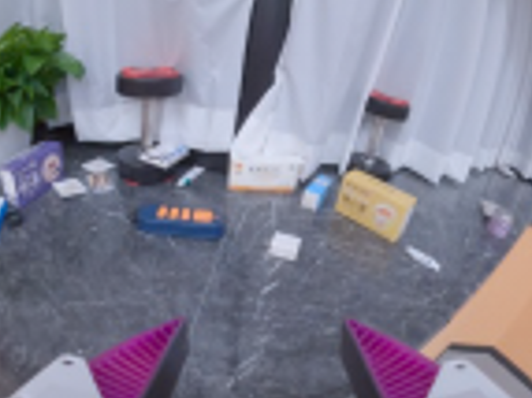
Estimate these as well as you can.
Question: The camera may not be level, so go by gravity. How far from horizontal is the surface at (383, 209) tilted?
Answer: Approximately 89°

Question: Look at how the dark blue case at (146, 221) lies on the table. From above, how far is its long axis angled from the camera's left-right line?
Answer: Approximately 0°

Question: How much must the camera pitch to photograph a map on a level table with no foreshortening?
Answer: Approximately 61°

